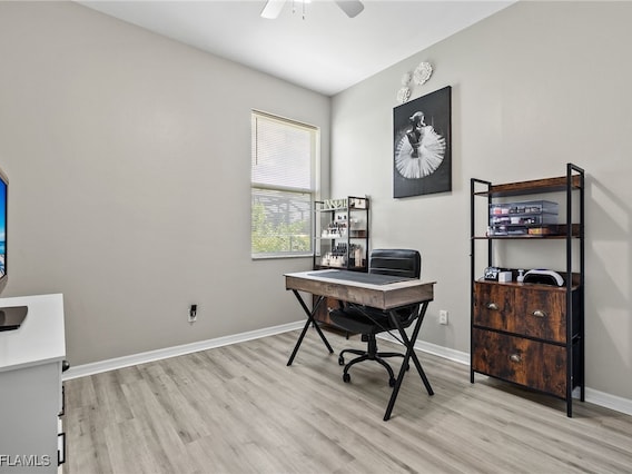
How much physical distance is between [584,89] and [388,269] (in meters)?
1.84

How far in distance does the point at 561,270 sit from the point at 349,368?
171 cm

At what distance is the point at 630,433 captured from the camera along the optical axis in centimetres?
182

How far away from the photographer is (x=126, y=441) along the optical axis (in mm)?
1855

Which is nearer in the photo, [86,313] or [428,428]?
[428,428]

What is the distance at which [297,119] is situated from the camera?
4043mm

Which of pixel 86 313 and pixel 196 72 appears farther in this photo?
pixel 196 72

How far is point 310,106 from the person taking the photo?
13.7 ft

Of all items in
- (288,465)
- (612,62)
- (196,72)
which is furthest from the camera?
(196,72)

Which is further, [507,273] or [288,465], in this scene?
[507,273]

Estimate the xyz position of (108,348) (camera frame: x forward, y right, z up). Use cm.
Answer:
(285, -167, -90)

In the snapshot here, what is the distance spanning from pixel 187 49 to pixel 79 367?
2861 mm

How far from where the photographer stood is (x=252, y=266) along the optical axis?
3.67m

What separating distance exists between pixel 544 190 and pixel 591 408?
1.44 meters

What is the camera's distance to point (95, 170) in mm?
2789

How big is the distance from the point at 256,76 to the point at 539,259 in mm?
3193

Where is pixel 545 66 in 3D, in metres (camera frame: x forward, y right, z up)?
(2.40, 1.65, 1.23)

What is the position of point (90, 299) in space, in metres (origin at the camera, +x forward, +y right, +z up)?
(2.78, -1.77, -0.50)

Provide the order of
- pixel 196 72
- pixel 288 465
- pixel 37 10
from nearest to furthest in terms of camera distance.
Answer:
pixel 288 465 → pixel 37 10 → pixel 196 72

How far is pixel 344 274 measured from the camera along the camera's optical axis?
2.78 m

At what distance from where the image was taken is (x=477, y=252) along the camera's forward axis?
280cm

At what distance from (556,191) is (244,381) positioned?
2640 mm

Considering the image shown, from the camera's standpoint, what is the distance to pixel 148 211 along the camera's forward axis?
3.04 metres
